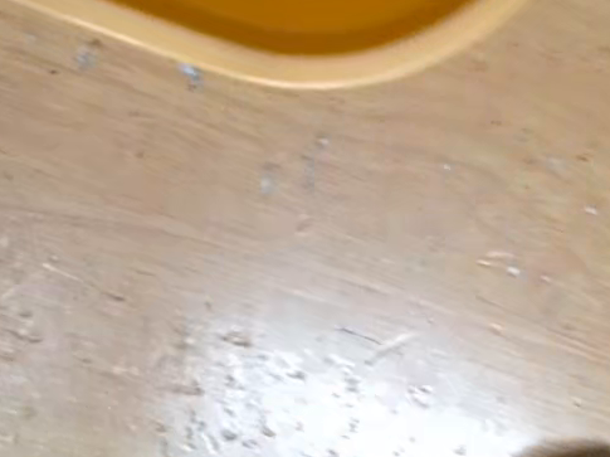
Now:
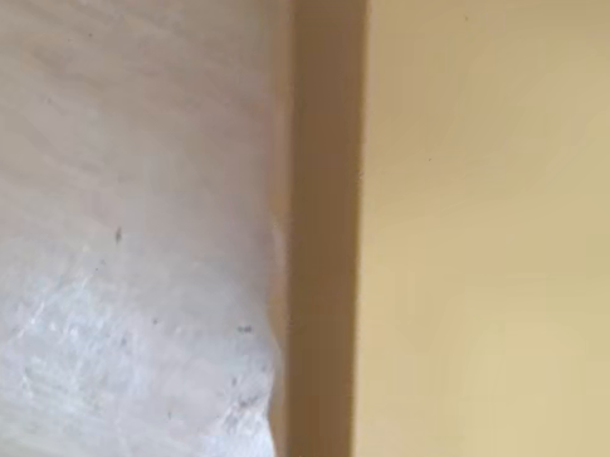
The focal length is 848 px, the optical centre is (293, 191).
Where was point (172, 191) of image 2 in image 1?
out of view
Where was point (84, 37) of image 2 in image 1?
out of view
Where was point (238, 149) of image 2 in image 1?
out of view
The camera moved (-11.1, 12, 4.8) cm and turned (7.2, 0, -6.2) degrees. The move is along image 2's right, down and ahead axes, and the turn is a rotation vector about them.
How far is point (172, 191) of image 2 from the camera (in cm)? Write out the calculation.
In image 1: out of view, so can't triangulate
Depth by eye ≈ 19.4 cm
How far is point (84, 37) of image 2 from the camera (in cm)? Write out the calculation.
In image 1: out of view, so can't triangulate
Depth by eye ≈ 18.4 cm
